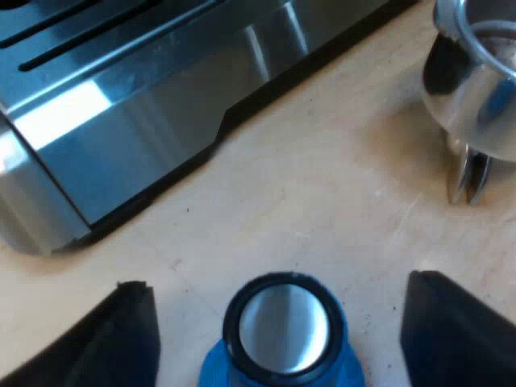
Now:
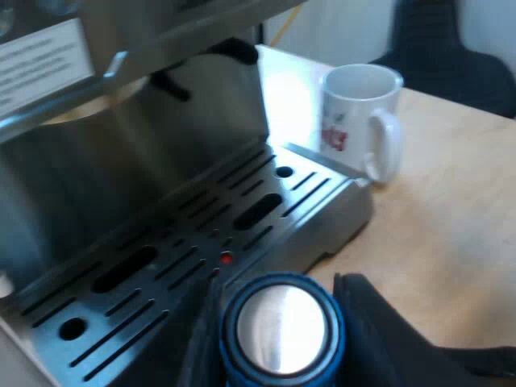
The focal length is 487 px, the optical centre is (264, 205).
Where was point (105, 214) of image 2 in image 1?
out of view
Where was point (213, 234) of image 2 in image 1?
out of view
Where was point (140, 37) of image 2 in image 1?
out of view
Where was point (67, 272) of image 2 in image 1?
out of view
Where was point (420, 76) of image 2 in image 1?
out of view
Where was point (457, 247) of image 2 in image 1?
out of view
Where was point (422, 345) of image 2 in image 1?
on the gripper
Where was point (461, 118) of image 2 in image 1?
out of view
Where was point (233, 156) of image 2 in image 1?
out of view
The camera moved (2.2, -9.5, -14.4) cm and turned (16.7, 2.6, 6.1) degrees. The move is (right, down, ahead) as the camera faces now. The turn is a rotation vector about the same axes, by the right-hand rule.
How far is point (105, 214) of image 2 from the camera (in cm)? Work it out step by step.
Match in image 1: out of view, so can't triangulate
Depth by eye ≈ 39.0 cm
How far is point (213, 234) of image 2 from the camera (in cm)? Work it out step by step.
Match in image 1: out of view, so can't triangulate
Depth by eye ≈ 39.8 cm
